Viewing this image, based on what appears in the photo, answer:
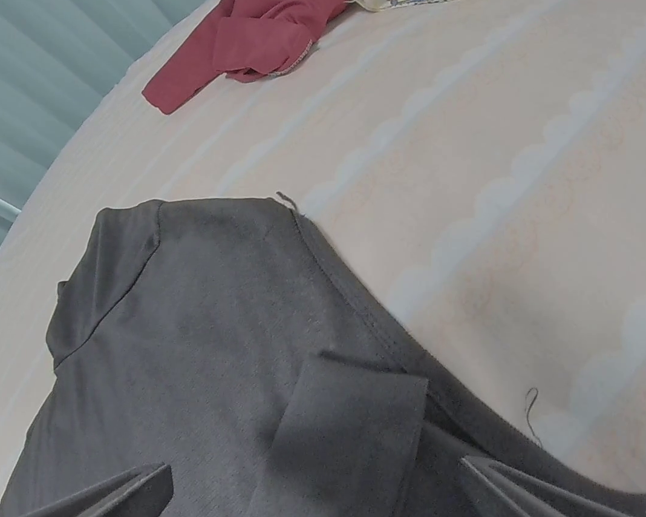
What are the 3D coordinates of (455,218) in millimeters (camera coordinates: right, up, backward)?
(59, 19, -137)

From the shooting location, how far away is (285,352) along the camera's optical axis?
13.2cm

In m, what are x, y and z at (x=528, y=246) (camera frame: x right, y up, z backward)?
(0.084, 0.007, -0.117)

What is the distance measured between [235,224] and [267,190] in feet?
0.129

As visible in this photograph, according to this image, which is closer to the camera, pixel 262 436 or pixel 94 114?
pixel 262 436

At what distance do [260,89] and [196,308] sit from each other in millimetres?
218

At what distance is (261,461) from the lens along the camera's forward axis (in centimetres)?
11.3

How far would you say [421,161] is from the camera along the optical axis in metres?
0.160

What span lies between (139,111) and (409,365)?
0.585 meters

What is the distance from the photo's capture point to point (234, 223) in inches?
6.79

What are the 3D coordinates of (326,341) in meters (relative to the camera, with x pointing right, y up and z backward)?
(0.002, -0.034, -0.128)

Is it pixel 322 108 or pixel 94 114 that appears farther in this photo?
pixel 94 114

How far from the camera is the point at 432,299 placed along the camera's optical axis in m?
0.124

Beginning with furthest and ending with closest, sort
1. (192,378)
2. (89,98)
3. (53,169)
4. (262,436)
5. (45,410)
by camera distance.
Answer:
(89,98) > (53,169) > (45,410) > (192,378) > (262,436)

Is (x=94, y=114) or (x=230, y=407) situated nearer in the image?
(x=230, y=407)

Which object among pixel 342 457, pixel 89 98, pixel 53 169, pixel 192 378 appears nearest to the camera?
pixel 342 457

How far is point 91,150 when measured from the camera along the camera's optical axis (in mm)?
554

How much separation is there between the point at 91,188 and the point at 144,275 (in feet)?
1.075

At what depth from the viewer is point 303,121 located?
0.220m

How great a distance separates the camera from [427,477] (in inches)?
3.42

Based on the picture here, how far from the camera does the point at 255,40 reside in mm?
258

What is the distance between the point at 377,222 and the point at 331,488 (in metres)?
0.117

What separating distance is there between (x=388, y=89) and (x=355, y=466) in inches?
8.42
